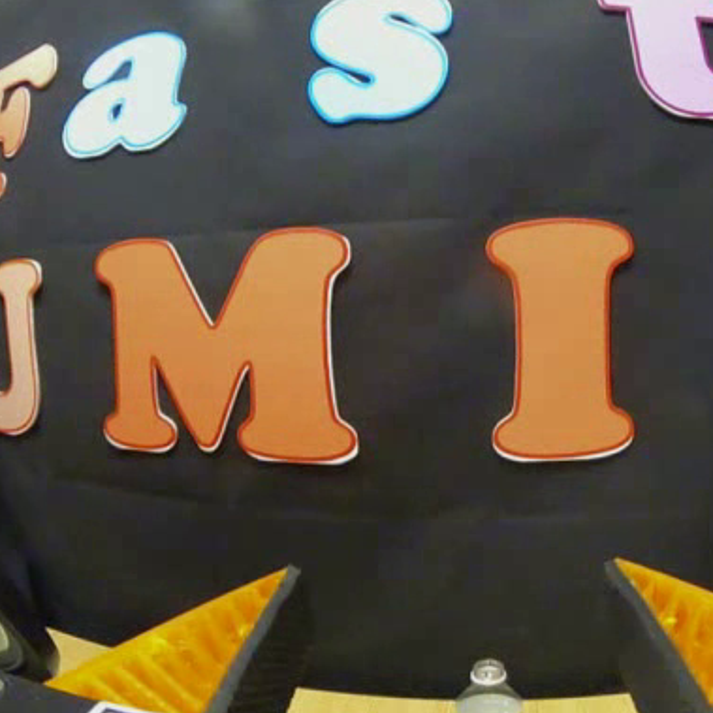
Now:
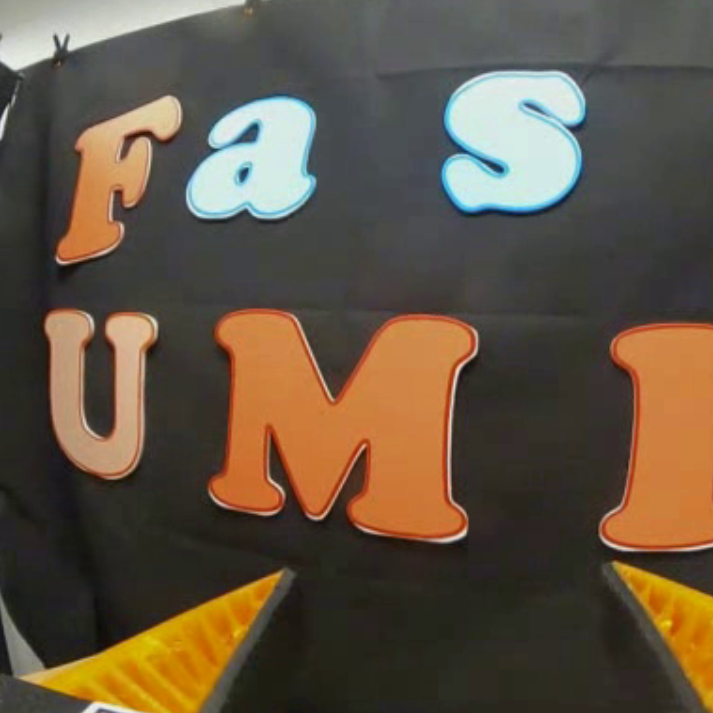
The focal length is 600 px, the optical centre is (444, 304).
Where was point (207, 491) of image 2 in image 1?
[103, 434]
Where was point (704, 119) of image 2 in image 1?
[576, 22]
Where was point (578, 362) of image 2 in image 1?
[454, 264]
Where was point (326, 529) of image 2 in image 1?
[219, 460]
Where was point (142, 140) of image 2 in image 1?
[20, 90]
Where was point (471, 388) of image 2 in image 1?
[346, 298]
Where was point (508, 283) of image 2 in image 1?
[380, 191]
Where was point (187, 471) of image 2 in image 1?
[82, 414]
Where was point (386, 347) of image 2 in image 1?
[260, 263]
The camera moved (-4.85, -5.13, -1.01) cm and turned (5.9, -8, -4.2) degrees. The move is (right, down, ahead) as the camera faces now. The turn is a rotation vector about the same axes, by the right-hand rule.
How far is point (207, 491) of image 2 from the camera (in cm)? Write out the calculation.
Same point in image 1: (103, 434)
Lens distortion: too large to triangulate
Depth ~ 75.9 cm
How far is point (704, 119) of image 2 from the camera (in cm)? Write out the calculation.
Same point in image 1: (576, 22)
Lens distortion: too large to triangulate
Depth ~ 72.1 cm
